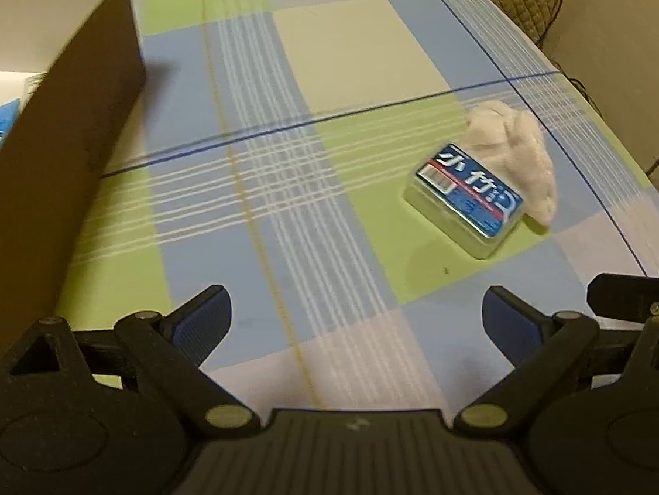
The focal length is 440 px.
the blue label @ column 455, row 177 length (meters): 0.076
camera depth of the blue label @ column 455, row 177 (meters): 0.321
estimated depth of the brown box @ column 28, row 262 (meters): 0.213
